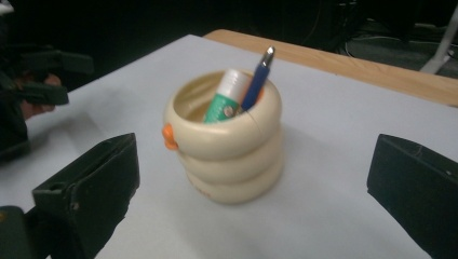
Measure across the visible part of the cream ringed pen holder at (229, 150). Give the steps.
True size: about 9.7 cm
Opposite edges: (164, 137), (281, 137)
Apparent size = 281 - 164 = 117 px
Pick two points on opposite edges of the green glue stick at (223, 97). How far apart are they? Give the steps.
True size: about 2.3 cm
Opposite edges: (215, 94), (239, 104)
Apparent size = sqrt((239 - 215)^2 + (104 - 94)^2) = 26 px
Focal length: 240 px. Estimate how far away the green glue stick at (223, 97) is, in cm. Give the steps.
Distance from the camera = focal length * true size / apparent size = 240 * 2.3 / 26 = 21.2 cm
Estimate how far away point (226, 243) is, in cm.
20.3
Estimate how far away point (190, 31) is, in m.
1.264
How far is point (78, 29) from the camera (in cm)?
83.4
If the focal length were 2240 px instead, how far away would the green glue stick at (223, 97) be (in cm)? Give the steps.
Distance from the camera = focal length * true size / apparent size = 2240 * 2.3 / 26 = 198.2 cm
